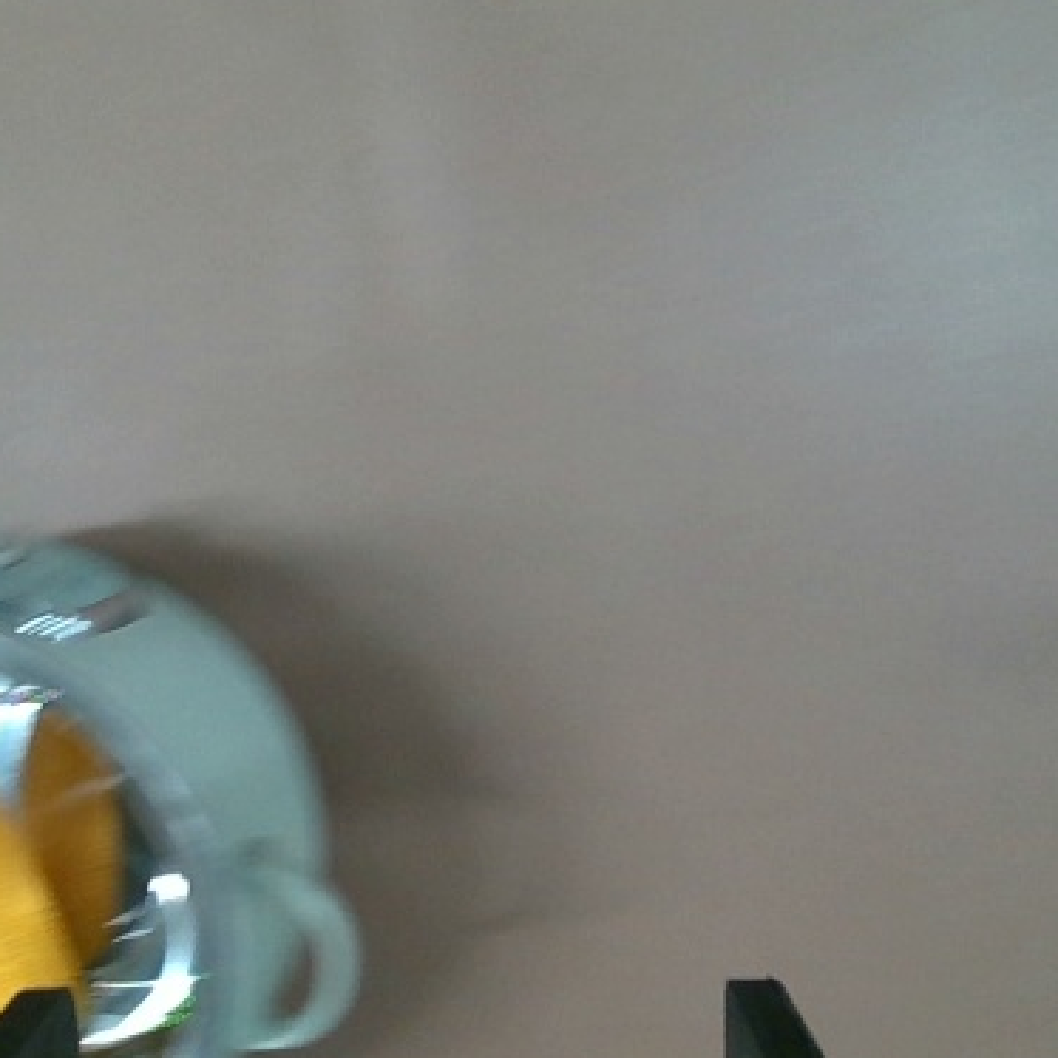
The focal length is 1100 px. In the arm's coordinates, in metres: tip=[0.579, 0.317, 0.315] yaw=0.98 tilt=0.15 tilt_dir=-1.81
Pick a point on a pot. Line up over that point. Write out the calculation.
Pot: at (236, 767)
Going straight down, the gripper lands at: (550, 616)
Gap right in the image ~ -0.111 m
Gap up in the image ~ -0.042 m
Image right, in the arm's axes = (cos(yaw), sin(yaw)) = (cos(0.98), sin(0.98)) = (0.557, 0.830)
Image up, in the arm's axes = (-sin(yaw), cos(yaw)) = (-0.830, 0.557)
Move = gap right * image right + gap up * image up = -0.111 * (0.557, 0.830) + (-0.042) * (-0.830, 0.557) = (-0.027, -0.116) m
Goal = tip + move = (0.579, 0.317) + (-0.027, -0.116) = (0.552, 0.201) m
Distance to move = sqrt((-0.027)**2 + (-0.116)**2) = 0.119 m
Lined up before moving (within 0.02 m)? 0.119 >= 0.02, so no
